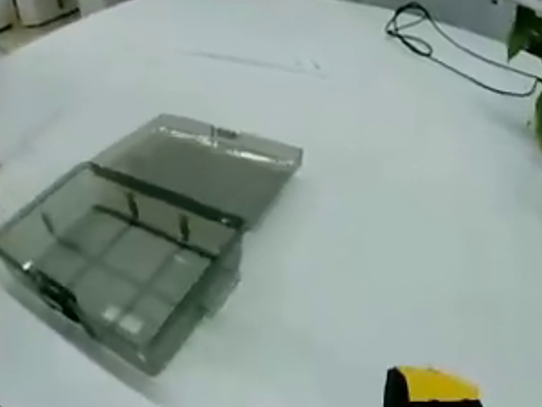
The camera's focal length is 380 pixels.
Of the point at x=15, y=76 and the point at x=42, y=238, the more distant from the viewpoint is the point at x=15, y=76.
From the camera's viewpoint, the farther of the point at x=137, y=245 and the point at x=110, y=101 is the point at x=110, y=101.
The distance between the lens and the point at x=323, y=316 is 26 centimeters.
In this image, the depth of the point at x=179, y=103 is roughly 48 centimeters.
